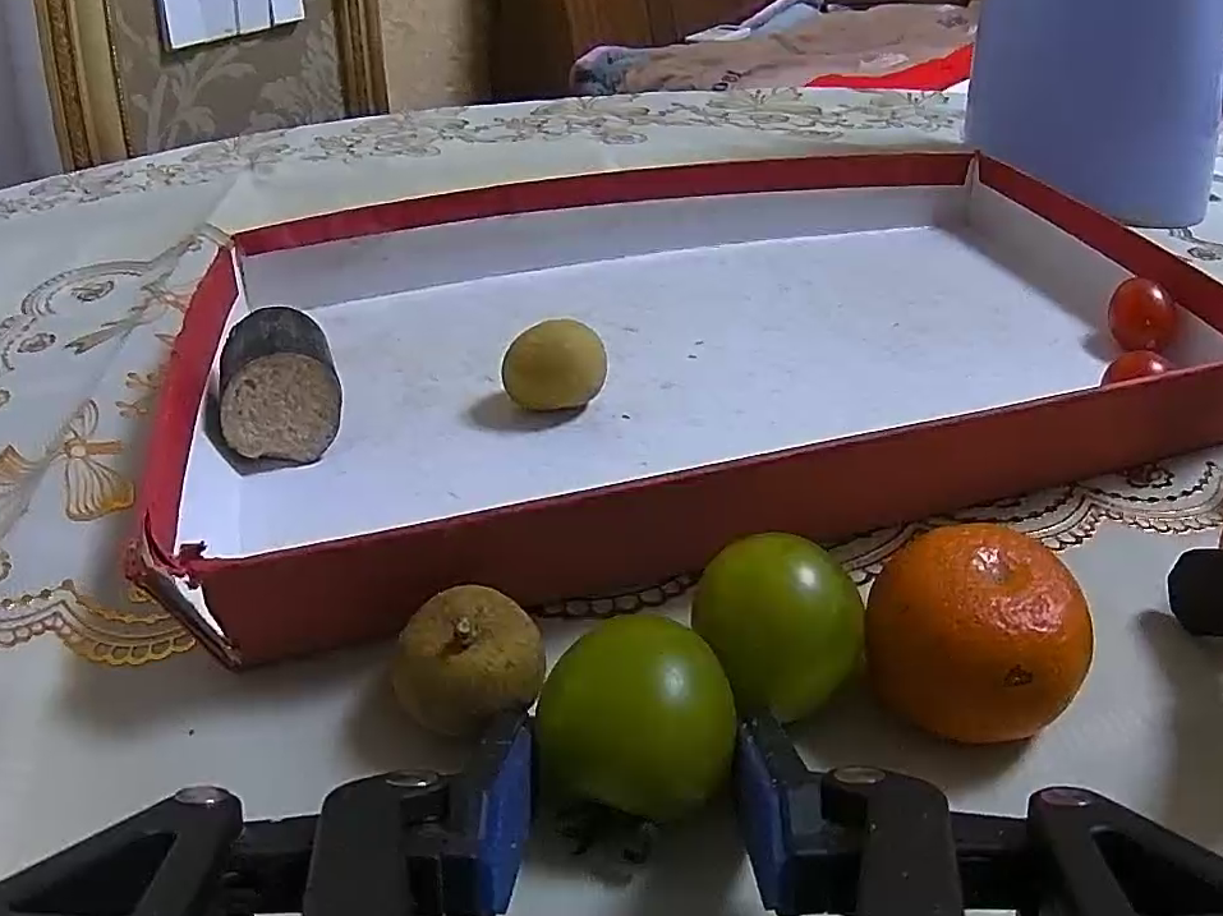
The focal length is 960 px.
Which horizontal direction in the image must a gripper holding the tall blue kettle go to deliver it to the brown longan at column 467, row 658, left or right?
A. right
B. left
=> B.
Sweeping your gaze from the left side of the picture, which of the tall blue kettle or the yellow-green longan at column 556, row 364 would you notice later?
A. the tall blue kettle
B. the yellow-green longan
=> A.
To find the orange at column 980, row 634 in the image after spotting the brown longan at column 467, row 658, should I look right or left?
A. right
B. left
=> A.
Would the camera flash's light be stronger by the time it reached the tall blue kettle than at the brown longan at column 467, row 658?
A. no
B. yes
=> A.
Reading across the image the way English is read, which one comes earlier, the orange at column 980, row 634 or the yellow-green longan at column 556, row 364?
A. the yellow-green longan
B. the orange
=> A.
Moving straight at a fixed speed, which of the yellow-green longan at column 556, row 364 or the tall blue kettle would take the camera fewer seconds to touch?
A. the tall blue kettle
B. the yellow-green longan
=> B.
